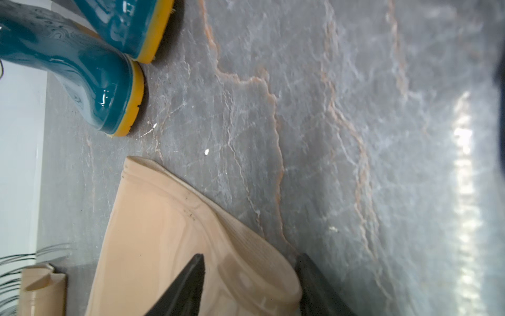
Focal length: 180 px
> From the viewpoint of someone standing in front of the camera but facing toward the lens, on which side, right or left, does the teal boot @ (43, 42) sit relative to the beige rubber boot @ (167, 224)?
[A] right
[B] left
[A]
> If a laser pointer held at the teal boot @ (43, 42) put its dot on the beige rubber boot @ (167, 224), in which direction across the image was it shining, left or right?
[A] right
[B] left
[A]
